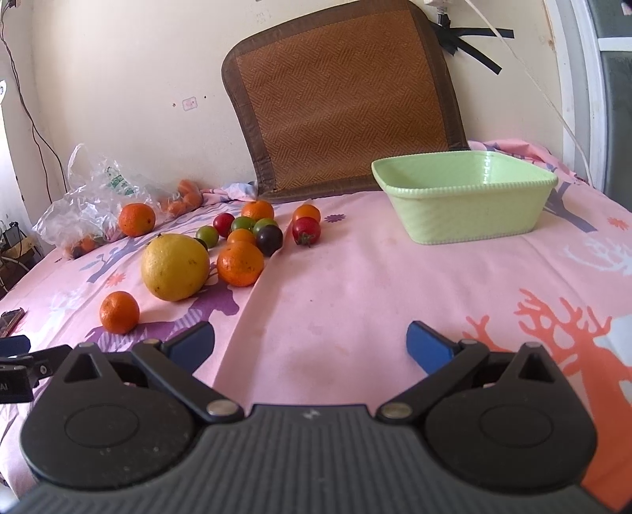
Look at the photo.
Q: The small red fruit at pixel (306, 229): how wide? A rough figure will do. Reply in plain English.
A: My estimate is 3 centimetres.
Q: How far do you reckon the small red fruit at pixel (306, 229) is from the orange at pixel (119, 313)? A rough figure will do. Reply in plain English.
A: Roughly 19 centimetres in a straight line.
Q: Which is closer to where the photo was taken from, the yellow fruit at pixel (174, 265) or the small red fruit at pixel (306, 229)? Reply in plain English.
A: The yellow fruit, by the look of it.
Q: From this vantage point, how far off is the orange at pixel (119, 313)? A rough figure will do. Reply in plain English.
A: Maybe 20 centimetres.
